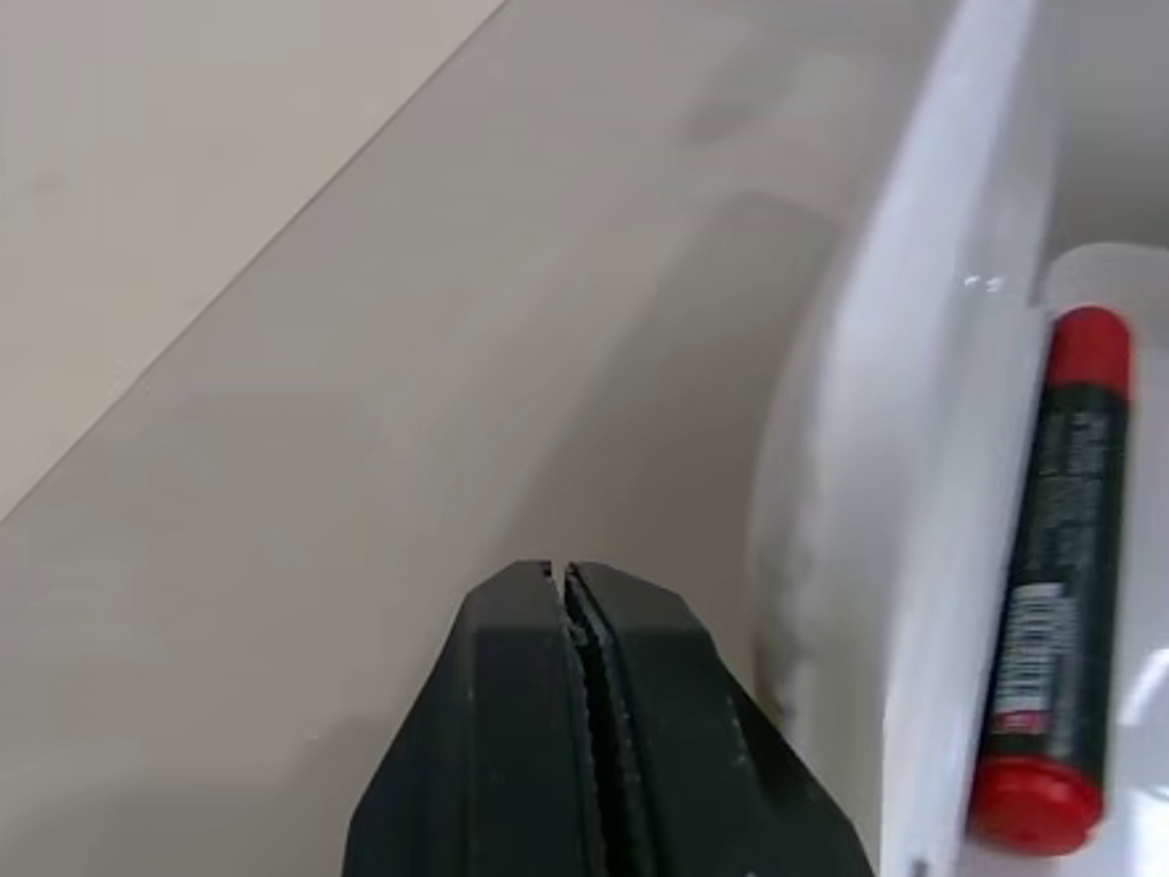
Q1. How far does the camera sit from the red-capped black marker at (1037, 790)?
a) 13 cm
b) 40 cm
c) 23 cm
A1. a

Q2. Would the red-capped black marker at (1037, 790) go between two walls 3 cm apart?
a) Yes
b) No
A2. a

